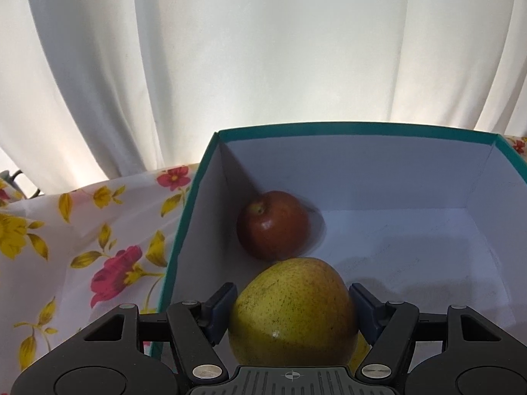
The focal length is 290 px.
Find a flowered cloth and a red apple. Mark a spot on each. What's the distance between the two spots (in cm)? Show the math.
Flowered cloth: at (68, 257), depth ~ 27.2 cm
Red apple: at (274, 223), depth ~ 24.8 cm
Difference across the image ~ 26.4 cm
Depth difference = 27.2 - 24.8 = 2.4 cm
Total distance = sqrt(difference across the image**2 + depth difference**2) = sqrt(26.4**2 + 2.4**2) = 26.5 cm
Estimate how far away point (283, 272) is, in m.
0.116
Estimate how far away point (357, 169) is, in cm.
27.0
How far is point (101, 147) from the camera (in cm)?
30.6
